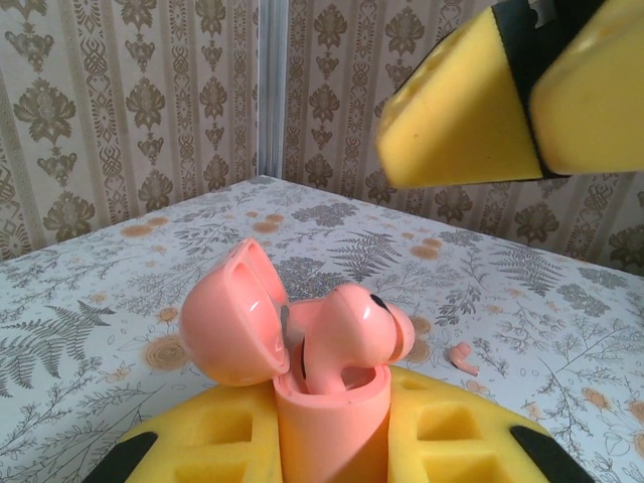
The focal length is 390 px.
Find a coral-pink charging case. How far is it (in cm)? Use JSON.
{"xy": [228, 324], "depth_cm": 6.0}
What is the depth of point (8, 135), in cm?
43.6
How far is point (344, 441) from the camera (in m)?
0.062
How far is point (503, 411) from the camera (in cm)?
6.6
